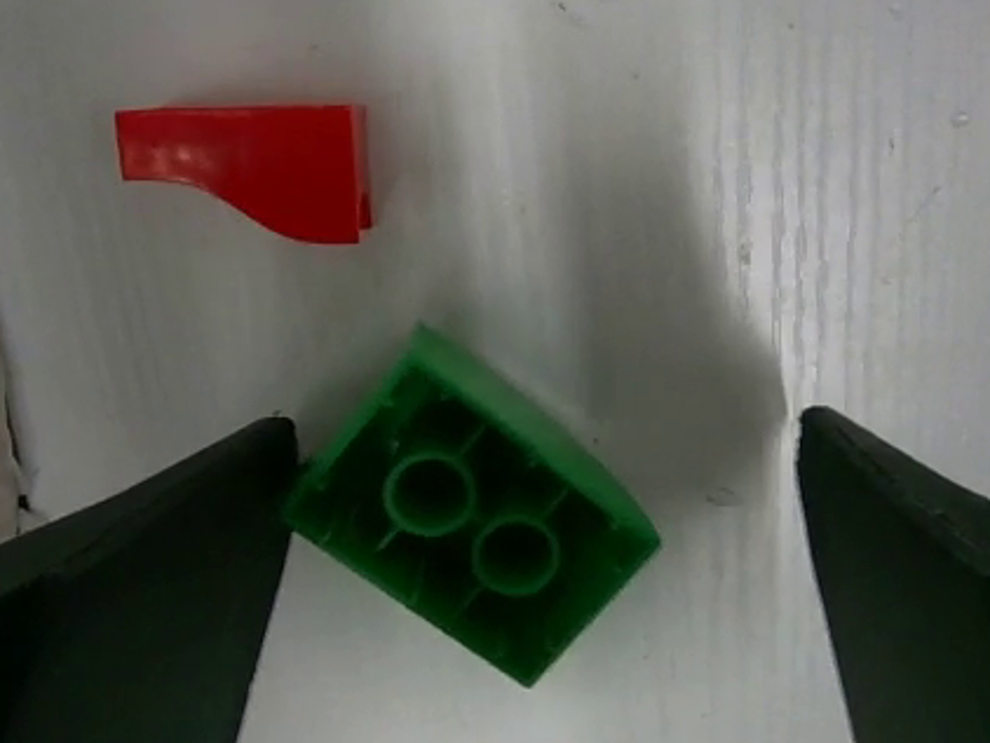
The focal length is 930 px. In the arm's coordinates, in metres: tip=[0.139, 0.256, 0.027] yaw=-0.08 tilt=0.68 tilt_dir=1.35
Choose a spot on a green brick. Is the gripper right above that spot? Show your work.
Green brick: pixel (475, 507)
Going straight down, the gripper lands at: (547, 433)
Gap right in the picture ~ -0.012 m
Gap up in the picture ~ -0.004 m
Picture right, in the arm's axes = (cos(yaw), sin(yaw)) = (cos(-0.08), sin(-0.08)) = (0.997, -0.080)
Picture up, in the arm's axes = (-sin(yaw), cos(yaw)) = (0.080, 0.997)
Move = gap right * picture right + gap up * picture up = -0.012 * (0.997, -0.080) + (-0.004) * (0.080, 0.997) = (-0.012, -0.003) m
Goal = tip + move = (0.139, 0.256) + (-0.012, -0.003) = (0.127, 0.253) m
Distance to move = sqrt((-0.012)**2 + (-0.003)**2) = 0.012 m
Lined up (within 0.02 m)? 0.012 < 0.02, so yes
